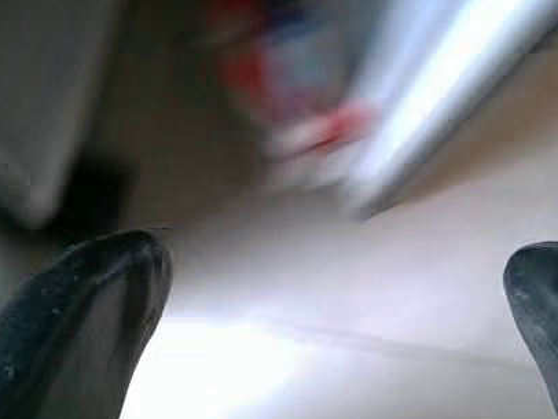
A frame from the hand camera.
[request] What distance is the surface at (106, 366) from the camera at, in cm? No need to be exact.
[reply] 8 centimetres from the camera.
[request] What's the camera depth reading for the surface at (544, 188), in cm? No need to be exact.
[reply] Maybe 80 centimetres.
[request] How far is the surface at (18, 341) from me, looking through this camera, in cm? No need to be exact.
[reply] 6 centimetres or so.
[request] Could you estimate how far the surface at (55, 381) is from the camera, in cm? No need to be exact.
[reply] About 6 centimetres from the camera.
